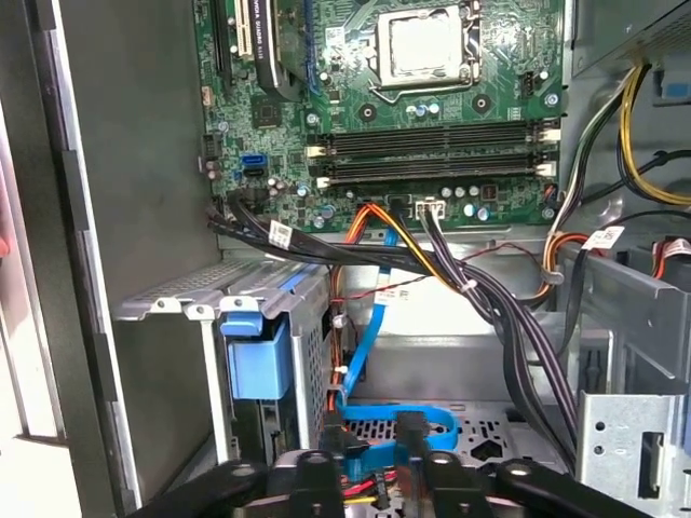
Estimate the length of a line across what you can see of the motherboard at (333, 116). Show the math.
Real size ~ 24.3 cm
Edges: (205, 116), (560, 116)
Size in the image = 560 - 205 = 355 px
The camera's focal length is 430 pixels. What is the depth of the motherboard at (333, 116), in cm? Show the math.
Distance = focal length * real size / size in the image = 430 * 24.3 / 355 = 29.4 cm
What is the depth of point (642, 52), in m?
0.22
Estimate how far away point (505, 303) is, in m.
0.24
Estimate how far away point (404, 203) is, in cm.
29.0
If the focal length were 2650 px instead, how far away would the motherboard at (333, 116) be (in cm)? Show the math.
Distance = focal length * real size / size in the image = 2650 * 24.3 / 355 = 181.4 cm
